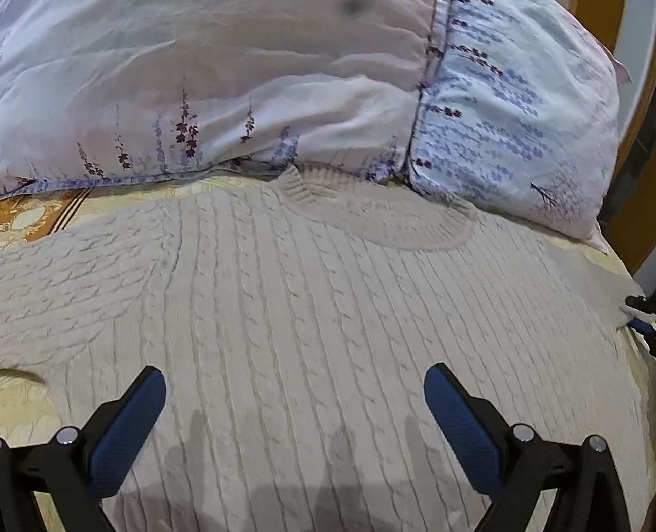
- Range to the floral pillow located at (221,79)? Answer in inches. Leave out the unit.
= 8.4
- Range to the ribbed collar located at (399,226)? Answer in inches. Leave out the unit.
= 10.8
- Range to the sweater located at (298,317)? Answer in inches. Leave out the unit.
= 7.3
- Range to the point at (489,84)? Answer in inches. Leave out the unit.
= 10.6
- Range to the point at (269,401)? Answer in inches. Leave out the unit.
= 5.7
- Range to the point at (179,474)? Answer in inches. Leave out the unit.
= 4.2
